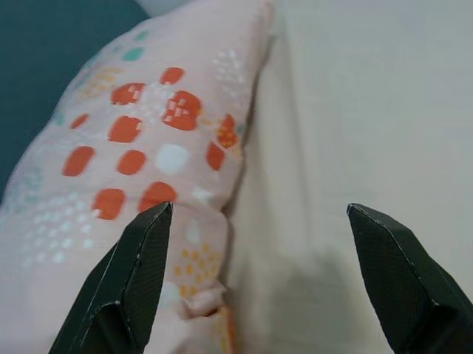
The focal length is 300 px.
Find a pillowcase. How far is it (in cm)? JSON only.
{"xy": [143, 132], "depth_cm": 25.9}
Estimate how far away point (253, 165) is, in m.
0.361
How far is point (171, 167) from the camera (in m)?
0.249
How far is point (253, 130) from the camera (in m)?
0.395
